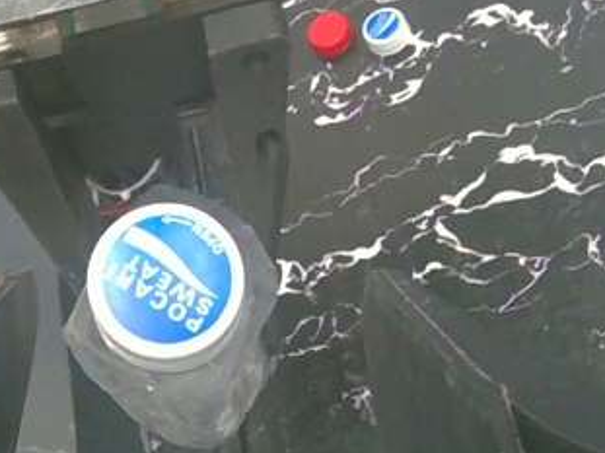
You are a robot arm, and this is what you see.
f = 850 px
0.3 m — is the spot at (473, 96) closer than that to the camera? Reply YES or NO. NO
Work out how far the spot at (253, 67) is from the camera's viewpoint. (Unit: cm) 22.8 cm
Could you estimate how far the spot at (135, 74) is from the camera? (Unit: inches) 9.5 in
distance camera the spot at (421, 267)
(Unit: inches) 20.7 in
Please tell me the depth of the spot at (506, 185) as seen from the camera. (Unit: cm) 52.6 cm
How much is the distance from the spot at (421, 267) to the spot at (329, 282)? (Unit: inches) 2.3 in
